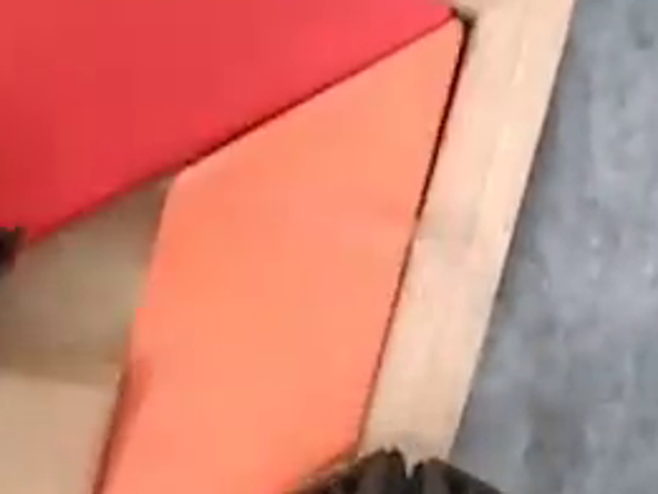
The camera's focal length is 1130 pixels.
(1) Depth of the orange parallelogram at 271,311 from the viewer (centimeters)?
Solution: 12.6
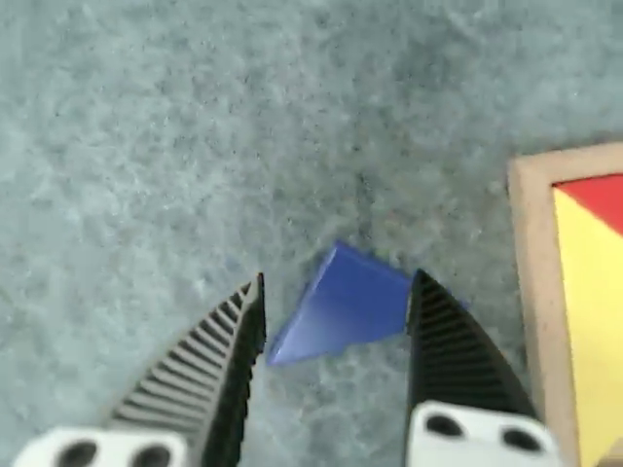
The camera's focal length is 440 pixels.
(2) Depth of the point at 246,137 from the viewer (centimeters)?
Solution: 14.8
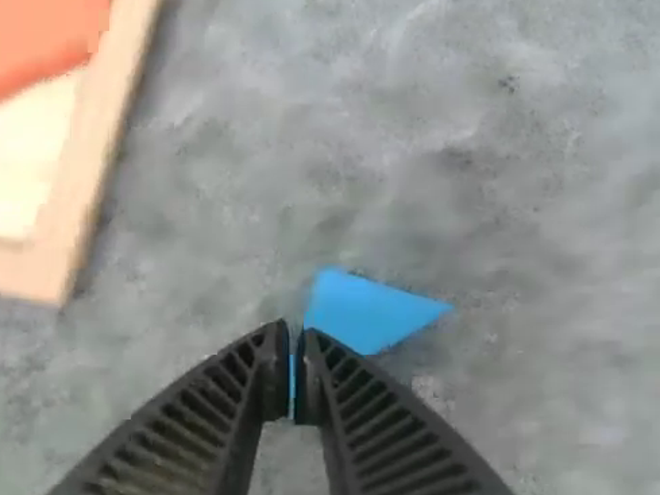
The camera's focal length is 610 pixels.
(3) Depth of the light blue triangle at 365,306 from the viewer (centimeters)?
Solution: 14.8
